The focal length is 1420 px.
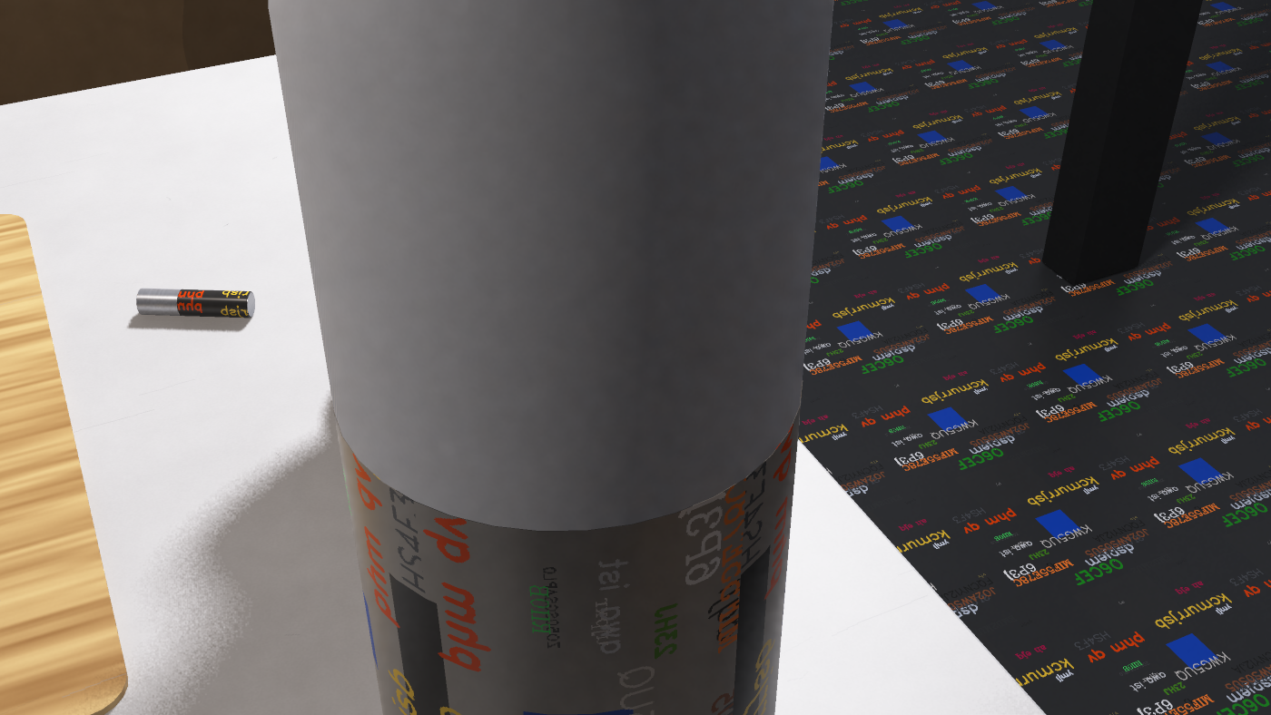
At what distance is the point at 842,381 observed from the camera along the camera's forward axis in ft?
6.543

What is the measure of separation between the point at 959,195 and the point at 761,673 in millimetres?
2222

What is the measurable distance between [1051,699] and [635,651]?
139.5cm

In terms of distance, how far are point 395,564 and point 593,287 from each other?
77 millimetres

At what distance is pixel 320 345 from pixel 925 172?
206.4cm

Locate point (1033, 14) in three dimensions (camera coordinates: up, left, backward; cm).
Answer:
(73.8, -85.5, -304.9)

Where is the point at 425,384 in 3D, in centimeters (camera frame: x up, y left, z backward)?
(-0.4, 3.3, -22.1)

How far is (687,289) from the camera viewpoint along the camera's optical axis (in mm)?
211

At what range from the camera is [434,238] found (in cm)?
20.4

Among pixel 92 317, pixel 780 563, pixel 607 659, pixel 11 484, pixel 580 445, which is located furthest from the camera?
pixel 92 317

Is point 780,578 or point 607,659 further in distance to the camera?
point 780,578

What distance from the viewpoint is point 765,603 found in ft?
0.896

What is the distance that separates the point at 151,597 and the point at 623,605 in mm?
242

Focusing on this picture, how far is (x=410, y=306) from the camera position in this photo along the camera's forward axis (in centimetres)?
21.3

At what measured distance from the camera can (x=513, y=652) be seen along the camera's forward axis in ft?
0.825

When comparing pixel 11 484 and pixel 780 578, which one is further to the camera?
pixel 11 484

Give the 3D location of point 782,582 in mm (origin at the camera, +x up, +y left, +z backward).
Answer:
(-45, -29, -282)

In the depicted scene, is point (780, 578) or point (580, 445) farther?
point (780, 578)

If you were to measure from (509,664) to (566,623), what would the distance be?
0.052ft

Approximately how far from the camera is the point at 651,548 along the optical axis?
239 millimetres

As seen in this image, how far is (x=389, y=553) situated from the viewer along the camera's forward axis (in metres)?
0.254

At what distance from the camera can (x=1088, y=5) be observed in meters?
3.085

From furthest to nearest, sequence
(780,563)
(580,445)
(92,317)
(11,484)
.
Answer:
(92,317)
(11,484)
(780,563)
(580,445)
